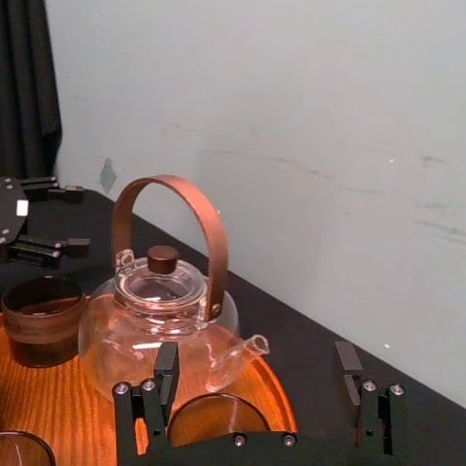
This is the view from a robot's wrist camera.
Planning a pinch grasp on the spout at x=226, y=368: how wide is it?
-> 2 cm
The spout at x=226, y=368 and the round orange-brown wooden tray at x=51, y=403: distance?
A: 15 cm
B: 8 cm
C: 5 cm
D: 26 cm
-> A
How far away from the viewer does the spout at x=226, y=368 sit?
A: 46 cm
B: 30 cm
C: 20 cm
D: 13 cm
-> B
